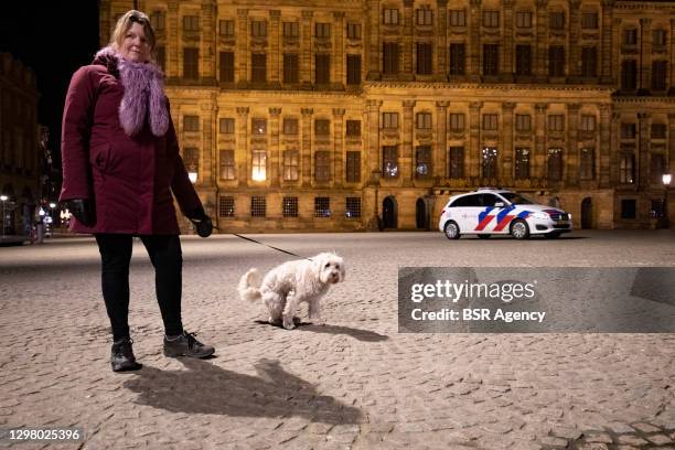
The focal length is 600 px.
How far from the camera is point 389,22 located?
4622cm

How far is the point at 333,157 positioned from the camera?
4803cm

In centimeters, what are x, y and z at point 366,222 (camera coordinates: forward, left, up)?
(4541, -222, 21)

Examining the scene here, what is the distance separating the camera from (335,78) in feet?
158

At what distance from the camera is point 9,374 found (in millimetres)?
4031

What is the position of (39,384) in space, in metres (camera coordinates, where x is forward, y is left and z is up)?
(3.79, 1.89, -1.01)

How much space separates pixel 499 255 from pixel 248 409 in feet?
38.0

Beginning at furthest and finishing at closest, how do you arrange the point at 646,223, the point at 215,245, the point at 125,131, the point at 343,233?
1. the point at 646,223
2. the point at 343,233
3. the point at 215,245
4. the point at 125,131

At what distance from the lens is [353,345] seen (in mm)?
4996

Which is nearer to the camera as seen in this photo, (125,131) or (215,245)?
(125,131)

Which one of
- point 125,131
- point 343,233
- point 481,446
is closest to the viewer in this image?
point 481,446

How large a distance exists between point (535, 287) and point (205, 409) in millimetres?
6231

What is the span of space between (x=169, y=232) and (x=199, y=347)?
95cm

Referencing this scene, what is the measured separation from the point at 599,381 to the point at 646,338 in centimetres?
171

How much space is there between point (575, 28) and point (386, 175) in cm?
1921

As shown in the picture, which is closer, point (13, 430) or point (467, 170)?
point (13, 430)

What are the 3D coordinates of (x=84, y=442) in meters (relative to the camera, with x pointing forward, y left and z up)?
(2.79, 1.18, -1.02)

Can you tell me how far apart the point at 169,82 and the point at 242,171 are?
28.7 ft

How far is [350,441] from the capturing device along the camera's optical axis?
2.83 m

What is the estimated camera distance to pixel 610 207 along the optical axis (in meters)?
46.7

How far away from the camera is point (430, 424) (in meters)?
3.06

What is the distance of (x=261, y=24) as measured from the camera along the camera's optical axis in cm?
4756
